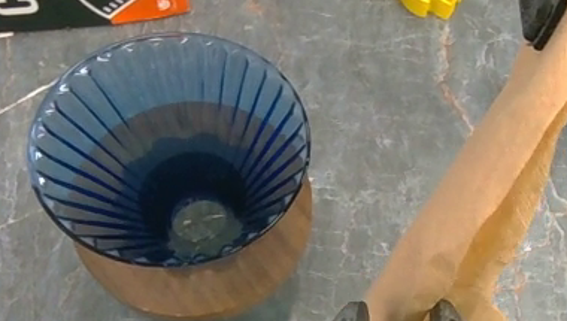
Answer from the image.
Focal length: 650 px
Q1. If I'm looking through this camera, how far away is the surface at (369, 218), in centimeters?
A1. About 43.3 cm.

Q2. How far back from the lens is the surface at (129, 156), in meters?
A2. About 0.278 m.

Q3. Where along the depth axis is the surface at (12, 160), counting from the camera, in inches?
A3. About 18.0 in.

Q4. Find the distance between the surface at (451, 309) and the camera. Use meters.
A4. About 0.128 m.

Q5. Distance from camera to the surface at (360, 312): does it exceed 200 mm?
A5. No.

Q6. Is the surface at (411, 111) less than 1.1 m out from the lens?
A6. Yes.

